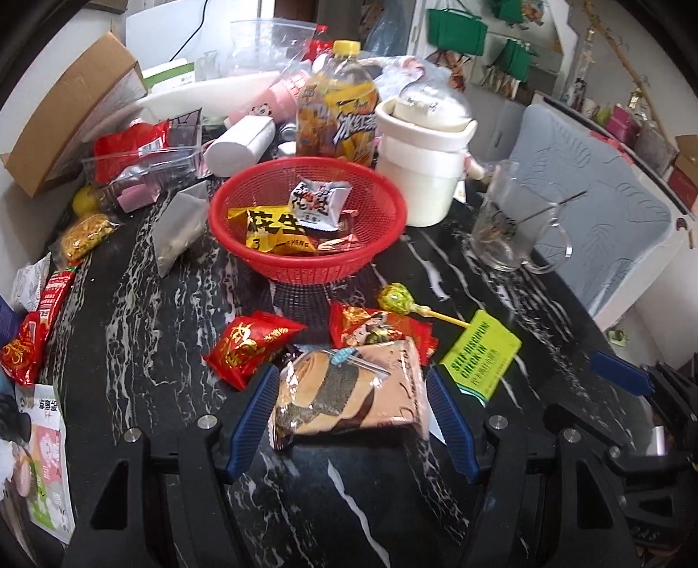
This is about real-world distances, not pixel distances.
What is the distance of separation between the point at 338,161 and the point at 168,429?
30.6 centimetres

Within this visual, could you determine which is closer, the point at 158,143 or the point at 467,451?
the point at 467,451

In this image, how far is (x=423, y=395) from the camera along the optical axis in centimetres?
14.5

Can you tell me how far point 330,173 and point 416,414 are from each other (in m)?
0.263

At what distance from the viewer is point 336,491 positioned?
0.444 ft

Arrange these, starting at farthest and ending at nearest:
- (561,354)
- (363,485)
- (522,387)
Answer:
(561,354) > (522,387) > (363,485)

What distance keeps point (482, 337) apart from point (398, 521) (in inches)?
6.33

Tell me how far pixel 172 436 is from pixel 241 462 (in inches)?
0.93

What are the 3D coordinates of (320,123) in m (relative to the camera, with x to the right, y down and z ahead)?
(-0.032, -0.179, 0.268)

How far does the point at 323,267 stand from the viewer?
0.181 meters

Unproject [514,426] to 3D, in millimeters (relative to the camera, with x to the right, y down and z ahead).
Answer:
(52, 44, 66)

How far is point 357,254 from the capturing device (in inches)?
7.30

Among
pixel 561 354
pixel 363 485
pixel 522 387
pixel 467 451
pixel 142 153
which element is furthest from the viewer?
pixel 142 153

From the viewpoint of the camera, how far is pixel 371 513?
0.126 m

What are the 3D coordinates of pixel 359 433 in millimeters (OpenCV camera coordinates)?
(7, 99, 163)

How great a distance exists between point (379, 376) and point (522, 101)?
3.000m

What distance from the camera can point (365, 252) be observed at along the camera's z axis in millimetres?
189

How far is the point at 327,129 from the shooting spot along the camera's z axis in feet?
0.890

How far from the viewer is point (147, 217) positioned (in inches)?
11.43

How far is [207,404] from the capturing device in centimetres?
16.2

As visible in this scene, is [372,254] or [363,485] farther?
[372,254]

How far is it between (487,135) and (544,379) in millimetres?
2074

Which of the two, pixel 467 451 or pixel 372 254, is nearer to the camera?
pixel 467 451
